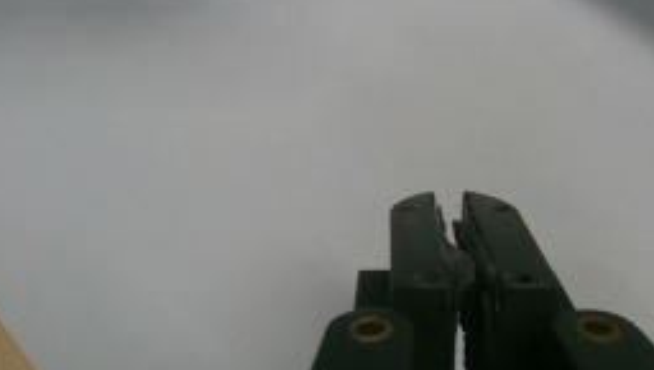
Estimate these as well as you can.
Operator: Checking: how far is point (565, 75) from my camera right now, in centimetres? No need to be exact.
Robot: 18 centimetres
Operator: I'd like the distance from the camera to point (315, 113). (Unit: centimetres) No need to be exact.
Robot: 18 centimetres
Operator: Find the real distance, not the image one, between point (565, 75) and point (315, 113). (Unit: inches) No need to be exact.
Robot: 3 inches
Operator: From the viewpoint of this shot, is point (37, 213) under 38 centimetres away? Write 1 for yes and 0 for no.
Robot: 1
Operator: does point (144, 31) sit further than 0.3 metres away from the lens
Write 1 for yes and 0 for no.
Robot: 0
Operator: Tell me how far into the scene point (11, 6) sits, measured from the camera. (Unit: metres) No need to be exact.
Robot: 0.21 metres
